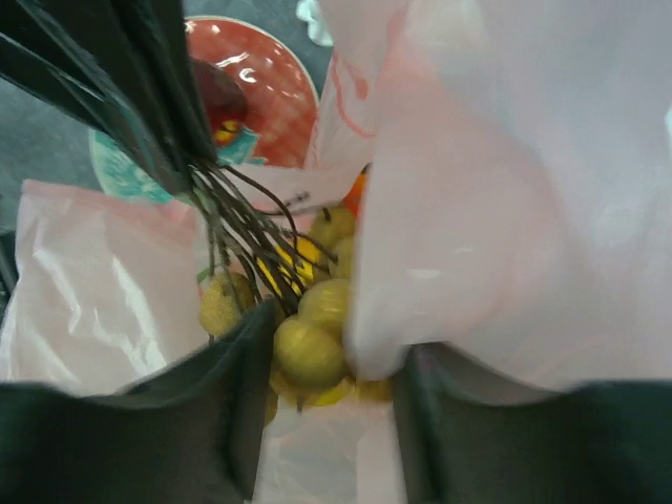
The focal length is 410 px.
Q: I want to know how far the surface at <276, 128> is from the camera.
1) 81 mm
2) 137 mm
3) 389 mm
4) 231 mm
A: 3
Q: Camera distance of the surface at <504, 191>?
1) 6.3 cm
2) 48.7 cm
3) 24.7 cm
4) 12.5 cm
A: 4
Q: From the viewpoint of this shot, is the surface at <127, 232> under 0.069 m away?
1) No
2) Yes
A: 1
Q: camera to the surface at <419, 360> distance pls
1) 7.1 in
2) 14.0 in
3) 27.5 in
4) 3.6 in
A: 4
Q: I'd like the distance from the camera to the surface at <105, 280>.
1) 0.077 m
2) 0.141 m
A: 2
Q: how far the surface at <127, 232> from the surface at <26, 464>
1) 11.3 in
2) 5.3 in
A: 2
